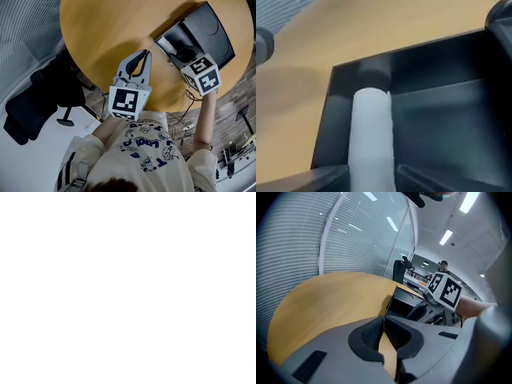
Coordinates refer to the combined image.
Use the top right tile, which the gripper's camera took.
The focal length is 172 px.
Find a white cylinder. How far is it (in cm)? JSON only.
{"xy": [372, 134], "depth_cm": 11.3}
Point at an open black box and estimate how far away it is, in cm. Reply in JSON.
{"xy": [484, 125], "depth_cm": 11.2}
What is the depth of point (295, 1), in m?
0.731
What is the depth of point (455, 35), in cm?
10.7
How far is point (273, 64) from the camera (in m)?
0.322
